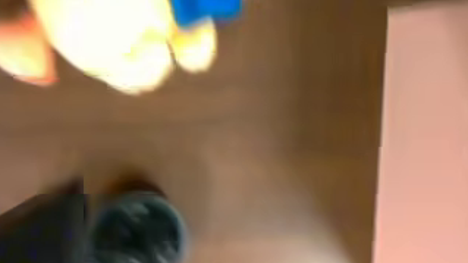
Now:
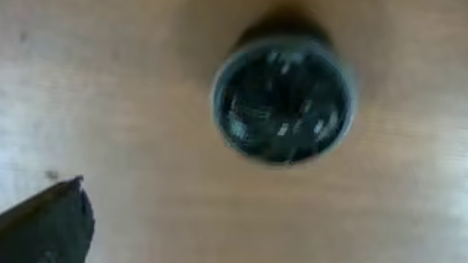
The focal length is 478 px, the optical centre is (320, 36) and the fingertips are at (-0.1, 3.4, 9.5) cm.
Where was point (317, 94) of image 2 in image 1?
[157, 231]
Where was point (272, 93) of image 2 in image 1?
[127, 237]
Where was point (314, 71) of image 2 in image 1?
[155, 216]
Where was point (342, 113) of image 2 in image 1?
[176, 243]
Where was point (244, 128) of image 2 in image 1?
out of view
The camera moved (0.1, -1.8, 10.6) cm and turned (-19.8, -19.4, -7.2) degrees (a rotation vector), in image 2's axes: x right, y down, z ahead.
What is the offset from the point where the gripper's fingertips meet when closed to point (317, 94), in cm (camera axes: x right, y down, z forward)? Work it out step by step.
Same point in image 1: (157, 231)
Lens distortion: small
Corrected for the turn = (157, 231) rotated by (19.8, 19.4, 7.2) degrees = (320, 40)
Disparity in y = 40 − 94 = -54 px
Pixels from centre = 40 − 36 = 4 px
Depth = (focal length × move down − pixels from centre × move ahead) / disparity = (478 × (-1.8) − 4 × 10.6) / (-54) = (-860.4 − 42.4) / (-54) = -902.8 / (-54) = 16.7 cm
Right of the camera = (x − centre x) × depth / focal length = (317 − 320) × 16.7 / 478 = -0.1 cm
Down from the camera = (y − centre y) × depth / focal length = (94 − 36) × 16.7 / 478 = 2.0 cm
Offset = (right, down, depth) − fingertips = (-0.1, 2.0, 16.7) − (-0.1, 3.4, 9.5) = (0.0, -1.4, 7.2) cm
Between the fingers? no
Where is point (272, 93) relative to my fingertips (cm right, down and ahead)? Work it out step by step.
Same point in image 1: (127, 237)
Lens distortion: small
Corrected for the turn = (127, 237) rotated by (19.8, 19.4, 7.2) degrees = (296, 40)
Disparity in y = 40 − 93 = -53 px
Pixels from centre = 40 − 36 = 4 px
Depth = (focal length × move down − pixels from centre × move ahead) / disparity = (478 × (-1.8) − 4 × 10.6) / (-53) = (-860.4 − 42.4) / (-53) = -902.8 / (-53) = 17.0 cm
Right of the camera = (x − centre x) × depth / focal length = (272 − 320) × 17.0 / 478 = -1.7 cm
Down from the camera = (y − centre y) × depth / focal length = (93 − 36) × 17.0 / 478 = 2.0 cm
Offset = (right, down, depth) − fingertips = (-1.7, 2.0, 17.0) − (-0.1, 3.4, 9.5) = (-1.6, -1.4, 7.5) cm
Between the fingers? no
